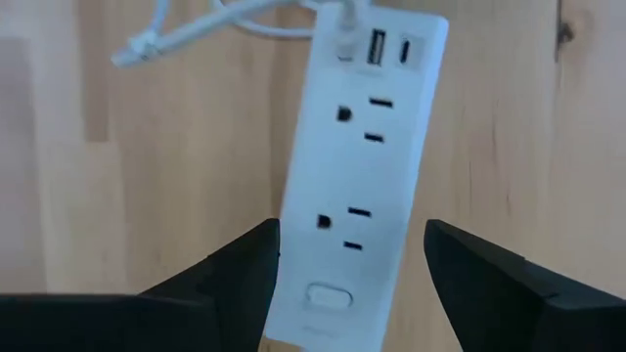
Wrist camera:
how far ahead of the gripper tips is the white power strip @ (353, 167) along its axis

9mm

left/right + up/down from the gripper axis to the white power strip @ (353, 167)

3mm right; 21mm up

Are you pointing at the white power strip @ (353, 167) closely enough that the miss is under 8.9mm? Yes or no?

no

